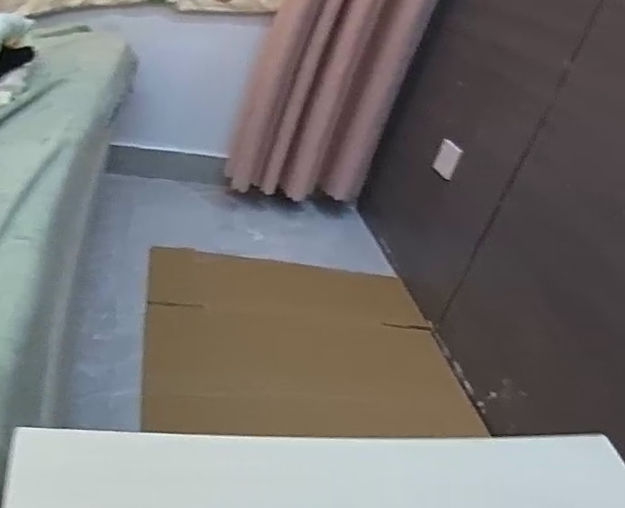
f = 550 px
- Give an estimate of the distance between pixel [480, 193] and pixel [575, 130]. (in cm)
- ~30.3 cm
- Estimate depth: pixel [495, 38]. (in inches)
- ~49.7 in
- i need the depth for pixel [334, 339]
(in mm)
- ~1188 mm
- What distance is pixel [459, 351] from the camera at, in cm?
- ~119.5 cm
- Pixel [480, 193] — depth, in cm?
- ~122.5 cm
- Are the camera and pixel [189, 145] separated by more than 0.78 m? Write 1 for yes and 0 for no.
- 1
